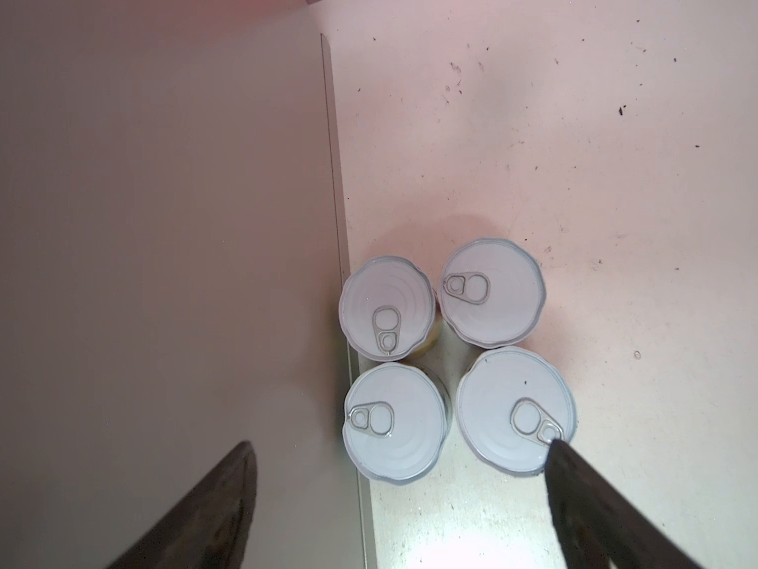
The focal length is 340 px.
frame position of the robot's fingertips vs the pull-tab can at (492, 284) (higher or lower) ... lower
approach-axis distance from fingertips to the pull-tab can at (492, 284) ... 5.9 inches
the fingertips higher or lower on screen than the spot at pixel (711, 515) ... higher
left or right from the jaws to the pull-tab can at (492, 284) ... right
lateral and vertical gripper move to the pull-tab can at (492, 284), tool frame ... right by 2.9 inches; down by 1.3 inches
